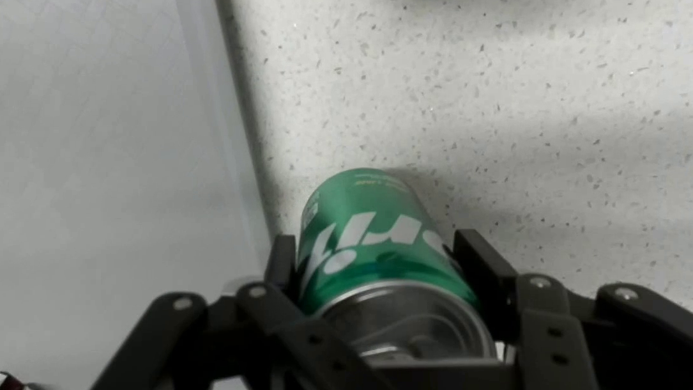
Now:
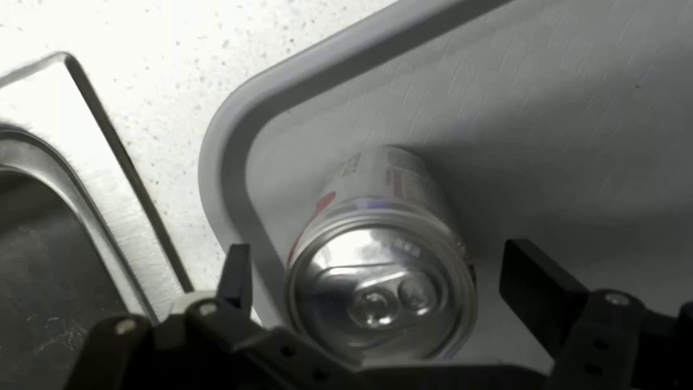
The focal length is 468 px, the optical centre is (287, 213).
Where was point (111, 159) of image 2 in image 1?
out of view
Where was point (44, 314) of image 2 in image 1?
out of view
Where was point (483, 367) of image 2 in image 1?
on the gripper
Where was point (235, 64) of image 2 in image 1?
out of view
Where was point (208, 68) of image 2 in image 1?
out of view
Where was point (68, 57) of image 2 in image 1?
out of view
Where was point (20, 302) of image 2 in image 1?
out of view
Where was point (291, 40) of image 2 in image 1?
out of view
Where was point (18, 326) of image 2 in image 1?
out of view
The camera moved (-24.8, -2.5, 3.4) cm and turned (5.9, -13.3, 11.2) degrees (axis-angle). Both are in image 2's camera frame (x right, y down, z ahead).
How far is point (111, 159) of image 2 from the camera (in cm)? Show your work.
Same point in image 1: out of view, so can't triangulate
Depth by eye ≈ 24.3 cm
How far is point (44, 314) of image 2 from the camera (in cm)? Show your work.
Same point in image 1: out of view, so can't triangulate
Depth by eye ≈ 29.1 cm
